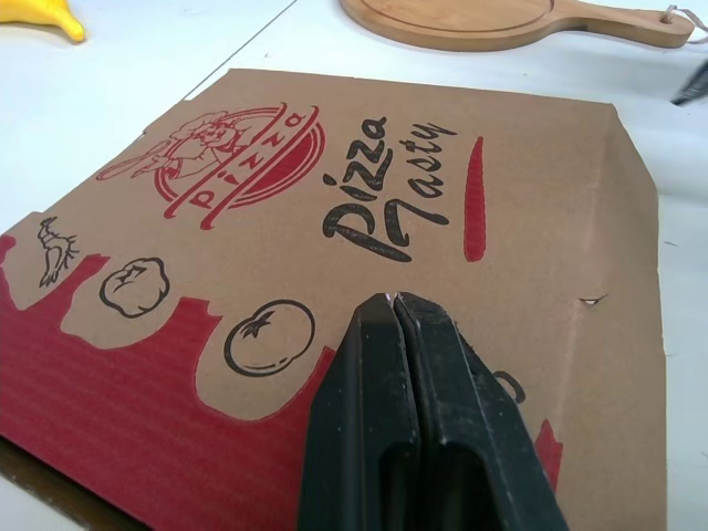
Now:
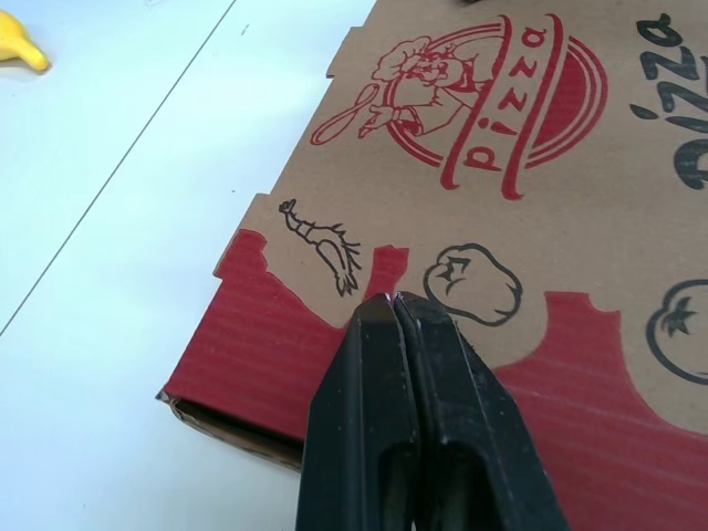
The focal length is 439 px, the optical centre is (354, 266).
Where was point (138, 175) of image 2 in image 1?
hidden
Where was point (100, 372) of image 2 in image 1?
hidden
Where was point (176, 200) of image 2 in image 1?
hidden
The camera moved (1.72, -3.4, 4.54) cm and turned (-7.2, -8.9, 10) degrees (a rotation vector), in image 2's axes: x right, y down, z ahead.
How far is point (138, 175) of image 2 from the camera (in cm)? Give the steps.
Match in image 1: hidden, so can't triangulate
Depth by eye ~ 20.4 cm
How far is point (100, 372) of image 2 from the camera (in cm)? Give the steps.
Match in image 1: hidden, so can't triangulate
Depth by eye ~ 14.9 cm
